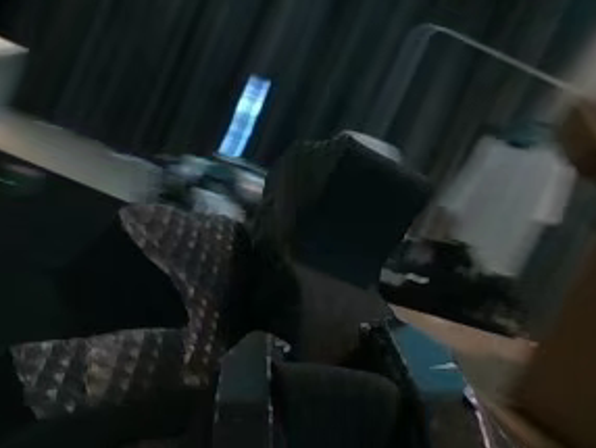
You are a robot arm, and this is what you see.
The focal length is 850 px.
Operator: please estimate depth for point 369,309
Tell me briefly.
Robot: Roughly 13.1 centimeters from the viewpoint.
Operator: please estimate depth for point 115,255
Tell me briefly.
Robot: Roughly 13.0 centimeters from the viewpoint.
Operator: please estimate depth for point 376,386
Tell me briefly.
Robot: Roughly 9.0 centimeters from the viewpoint.
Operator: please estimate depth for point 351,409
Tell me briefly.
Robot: Roughly 8.7 centimeters from the viewpoint.
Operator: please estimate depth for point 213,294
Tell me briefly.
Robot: Roughly 12.8 centimeters from the viewpoint.
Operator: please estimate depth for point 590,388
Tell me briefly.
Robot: Roughly 85.1 centimeters from the viewpoint.
